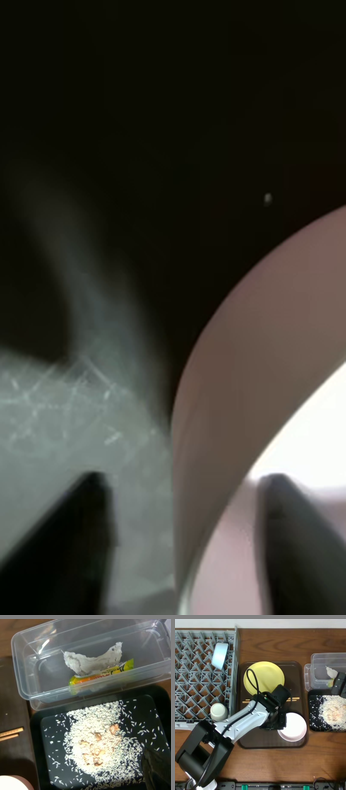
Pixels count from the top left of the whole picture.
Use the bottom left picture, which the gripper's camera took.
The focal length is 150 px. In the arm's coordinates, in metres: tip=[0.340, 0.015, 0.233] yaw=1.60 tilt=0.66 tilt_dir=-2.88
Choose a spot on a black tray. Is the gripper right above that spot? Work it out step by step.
Black tray: at (167, 721)
Where the gripper would land: (82, 744)
Offset right in the image ~ 0.162 m
Offset up in the image ~ 0.044 m
Image right, in the arm's axes = (cos(yaw), sin(yaw)) = (cos(1.60), sin(1.60)) = (-0.029, 1.000)
Image up, in the arm's axes = (-sin(yaw), cos(yaw)) = (-1.000, -0.029)
Move = offset right * image right + offset up * image up = 0.162 * (-0.029, 1.000) + 0.044 * (-1.000, -0.029) = (-0.049, 0.161) m
Target = tip + move = (0.340, 0.015) + (-0.049, 0.161) = (0.291, 0.176) m
Distance to move = sqrt((-0.049)**2 + 0.161**2) = 0.168 m
Lined up (within 0.02 m)? 0.168 >= 0.02, so no
